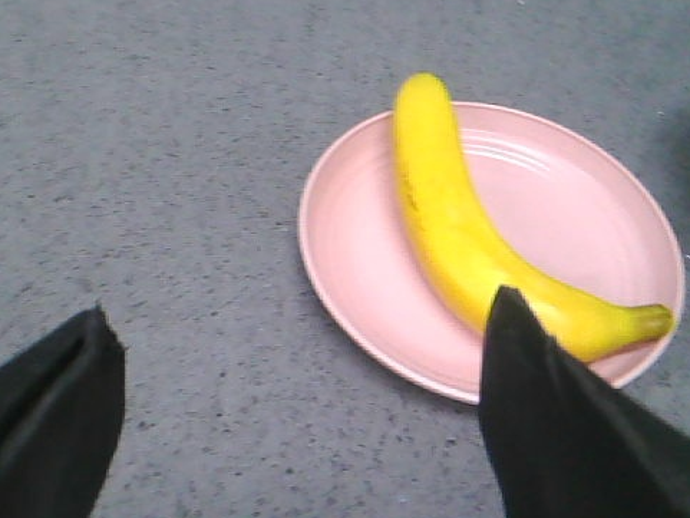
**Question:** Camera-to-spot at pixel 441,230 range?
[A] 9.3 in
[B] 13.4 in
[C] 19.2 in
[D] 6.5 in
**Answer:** [B]

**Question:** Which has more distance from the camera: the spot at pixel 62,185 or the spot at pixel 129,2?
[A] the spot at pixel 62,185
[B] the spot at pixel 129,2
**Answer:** [B]

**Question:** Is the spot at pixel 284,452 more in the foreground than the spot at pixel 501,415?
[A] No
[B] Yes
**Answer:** [A]

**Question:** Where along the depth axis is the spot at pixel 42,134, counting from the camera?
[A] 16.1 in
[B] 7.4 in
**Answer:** [A]

